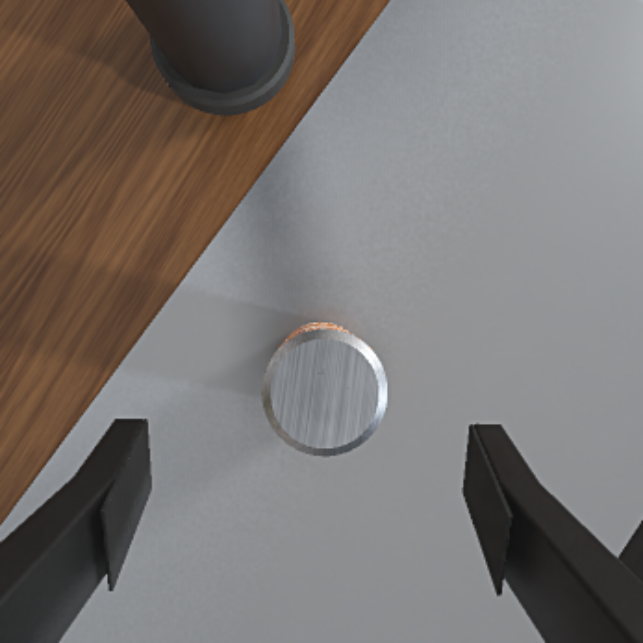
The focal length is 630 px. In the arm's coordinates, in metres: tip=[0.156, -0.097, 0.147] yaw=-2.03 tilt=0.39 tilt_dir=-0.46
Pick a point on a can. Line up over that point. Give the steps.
Can: pixel (325, 390)
Spot straight below the gripper: (309, 393)
Error right in the picture ≈ 0.006 m
Error up in the picture ≈ 0.002 m
Picture right, in the arm's axes = (cos(yaw), sin(yaw)) = (cos(-2.03), sin(-2.03)) = (-0.443, -0.896)
Picture up, in the arm's axes = (-sin(yaw), cos(yaw)) = (0.896, -0.443)
Move = error right × picture right + error up × picture up = 0.006 × (-0.443, -0.896) + 0.002 × (0.896, -0.443) = (-0.001, -0.006) m
Target = tip + move = (0.156, -0.097) + (-0.001, -0.006) = (0.155, -0.103) m
Length of the move = √((-0.001)² + (-0.006)²) = 0.006 m
Lined up to begin with (within 0.02 m)? 0.006 < 0.02, so yes
